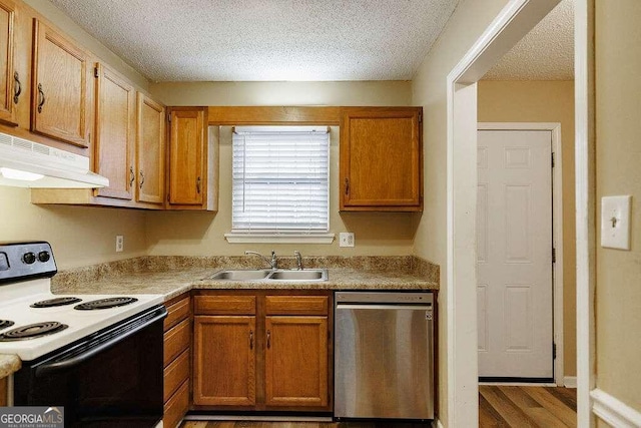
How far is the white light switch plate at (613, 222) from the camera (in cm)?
83.0
